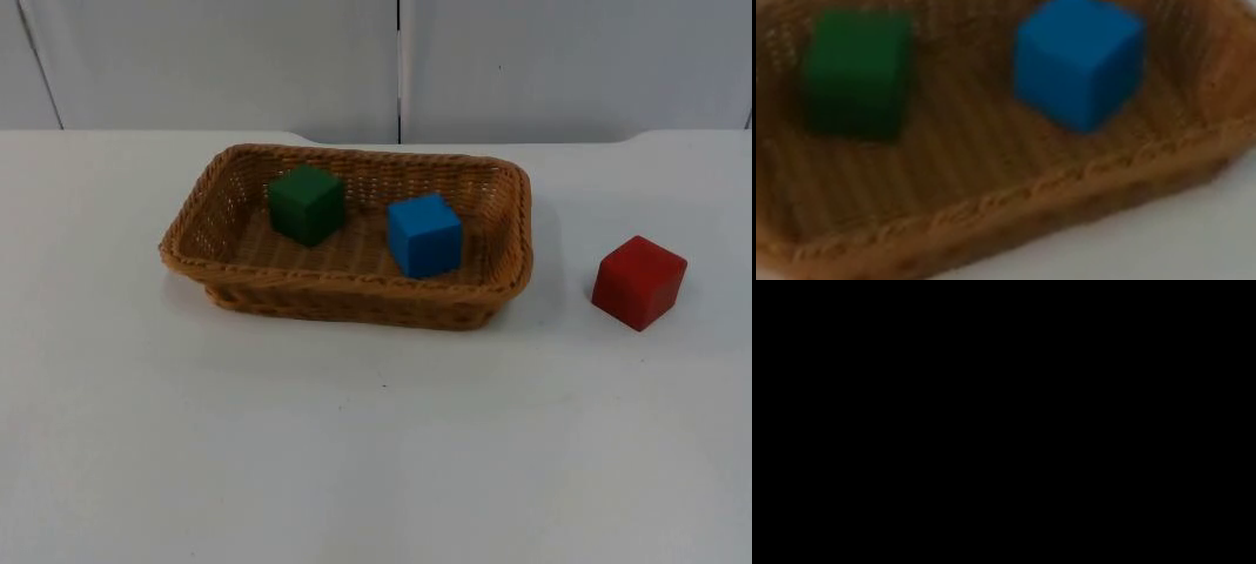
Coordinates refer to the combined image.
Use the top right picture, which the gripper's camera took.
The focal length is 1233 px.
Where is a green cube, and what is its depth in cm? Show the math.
Position in the image: (860, 71)
Edges: (854, 137), (859, 10)
Size in the image = sqrt((859 - 854)^2 + (137 - 10)^2) = 127 px
Real size ≈ 6.7 cm
Depth = focal length * real size / size in the image = 1233 * 6.7 / 127 = 65.0 cm
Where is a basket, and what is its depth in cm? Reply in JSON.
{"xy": [966, 226], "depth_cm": 54.3}
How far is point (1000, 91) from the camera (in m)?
0.68
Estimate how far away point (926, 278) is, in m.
0.60
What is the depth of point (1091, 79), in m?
0.62
